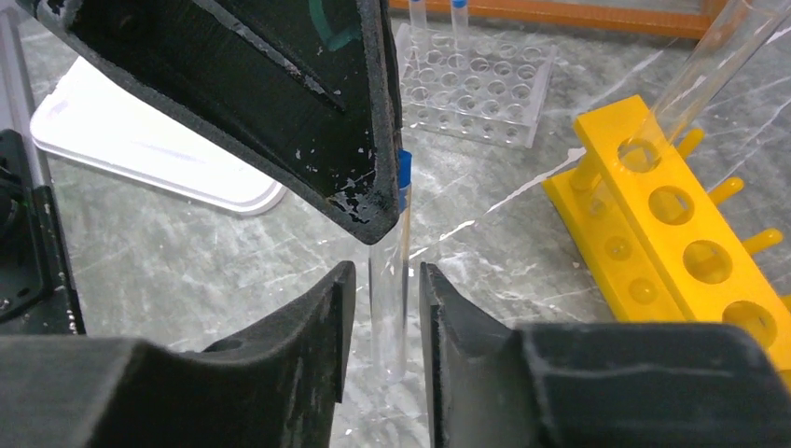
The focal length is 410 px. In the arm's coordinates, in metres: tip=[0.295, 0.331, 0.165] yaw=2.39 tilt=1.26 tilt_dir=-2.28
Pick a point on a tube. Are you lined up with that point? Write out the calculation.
Tube: at (748, 21)
Spot straight below the gripper: (387, 272)
Error right in the picture ~ 0.132 m
Error up in the picture ~ 0.081 m
Picture right, in the arm's axes = (cos(yaw), sin(yaw)) = (cos(2.39), sin(2.39)) = (-0.731, 0.683)
Picture up, in the arm's axes = (-sin(yaw), cos(yaw)) = (-0.683, -0.731)
Move = error right * picture right + error up * picture up = 0.132 * (-0.731, 0.683) + 0.081 * (-0.683, -0.731) = (-0.152, 0.031) m
Goal = tip + move = (0.295, 0.331) + (-0.152, 0.031) = (0.143, 0.362) m
Distance to move = sqrt((-0.152)**2 + 0.031**2) = 0.155 m
Lined up (within 0.02 m)? 0.155 >= 0.02, so no
